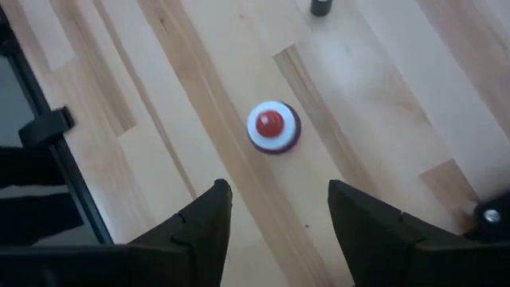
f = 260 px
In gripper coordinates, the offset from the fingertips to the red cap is 0.2 cm to the left, 1.5 cm up and 4.1 cm forward.
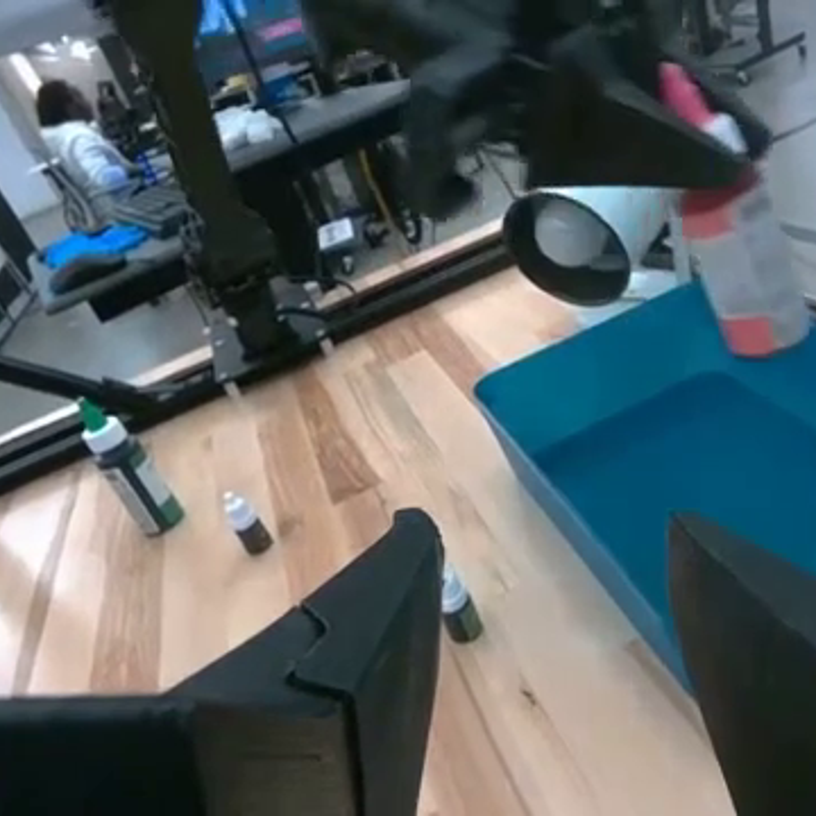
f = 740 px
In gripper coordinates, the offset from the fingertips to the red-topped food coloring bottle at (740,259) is 8.9 cm to the right, 1.0 cm up and 19.7 cm forward.
